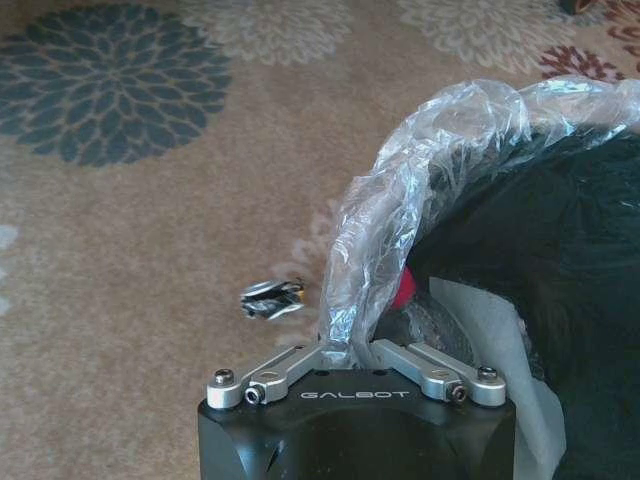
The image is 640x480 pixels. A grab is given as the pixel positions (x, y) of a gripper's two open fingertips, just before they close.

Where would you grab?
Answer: [[237, 310], [306, 285]]

